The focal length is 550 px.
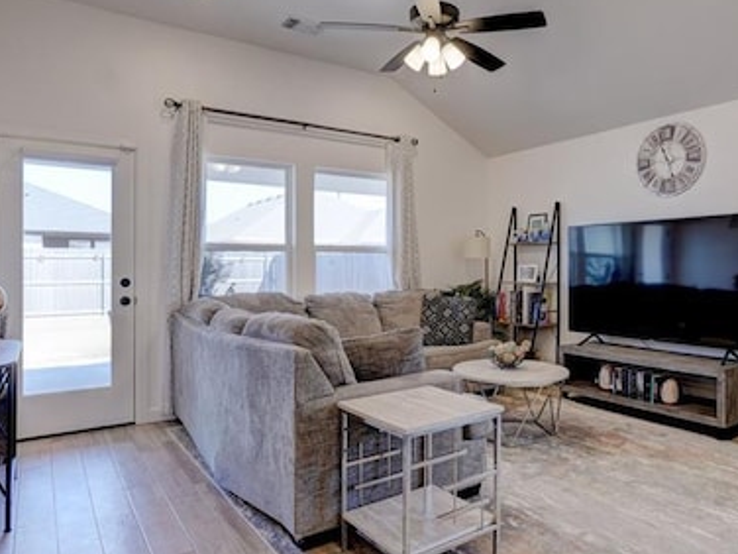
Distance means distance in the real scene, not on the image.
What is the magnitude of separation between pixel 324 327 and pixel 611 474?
1914mm

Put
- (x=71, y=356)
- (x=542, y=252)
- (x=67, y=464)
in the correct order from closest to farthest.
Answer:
(x=67, y=464) → (x=71, y=356) → (x=542, y=252)

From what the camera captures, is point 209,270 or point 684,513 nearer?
point 684,513

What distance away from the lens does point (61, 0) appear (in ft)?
14.2

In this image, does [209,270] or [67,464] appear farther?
[209,270]

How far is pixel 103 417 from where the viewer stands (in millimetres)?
4461

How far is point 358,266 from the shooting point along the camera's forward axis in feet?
18.3

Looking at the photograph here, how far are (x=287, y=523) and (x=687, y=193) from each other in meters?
3.84

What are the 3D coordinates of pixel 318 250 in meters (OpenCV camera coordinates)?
(-0.44, -0.26, 5.37)

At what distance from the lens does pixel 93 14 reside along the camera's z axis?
4.43 metres

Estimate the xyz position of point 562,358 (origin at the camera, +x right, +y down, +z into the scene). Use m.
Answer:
(1.82, 0.76, 4.96)

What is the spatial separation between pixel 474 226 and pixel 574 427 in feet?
9.48

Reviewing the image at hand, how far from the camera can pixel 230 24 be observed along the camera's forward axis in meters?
4.56

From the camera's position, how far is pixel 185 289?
4.60 metres

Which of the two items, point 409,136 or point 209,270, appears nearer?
point 209,270

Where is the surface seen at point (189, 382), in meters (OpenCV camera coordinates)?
(-1.18, 0.71, 3.98)

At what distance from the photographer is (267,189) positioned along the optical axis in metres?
5.14

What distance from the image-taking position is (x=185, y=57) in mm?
4736

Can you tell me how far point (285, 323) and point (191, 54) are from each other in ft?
10.3

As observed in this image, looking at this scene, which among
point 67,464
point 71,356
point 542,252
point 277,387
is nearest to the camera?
point 277,387

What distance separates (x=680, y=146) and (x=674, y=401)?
2.08m

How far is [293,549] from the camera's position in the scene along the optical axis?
2445mm

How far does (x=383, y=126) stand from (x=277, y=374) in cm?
374
